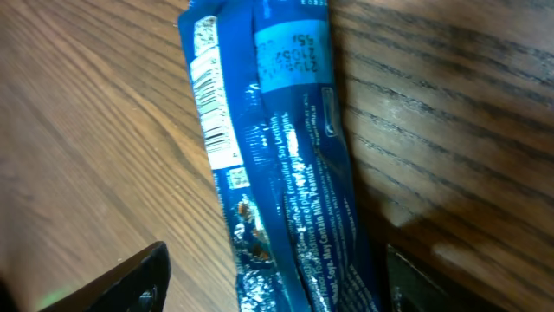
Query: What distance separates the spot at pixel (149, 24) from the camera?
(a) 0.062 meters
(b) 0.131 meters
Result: b
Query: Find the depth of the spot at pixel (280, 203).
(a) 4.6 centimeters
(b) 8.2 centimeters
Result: b
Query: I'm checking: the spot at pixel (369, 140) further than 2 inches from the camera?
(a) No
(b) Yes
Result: b
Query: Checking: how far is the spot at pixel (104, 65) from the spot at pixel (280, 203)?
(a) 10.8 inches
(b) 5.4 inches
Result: b
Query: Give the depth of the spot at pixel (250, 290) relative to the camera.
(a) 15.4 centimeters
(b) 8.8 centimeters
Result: b
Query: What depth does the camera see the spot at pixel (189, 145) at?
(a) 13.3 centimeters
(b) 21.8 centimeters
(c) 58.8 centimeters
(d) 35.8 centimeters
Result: a
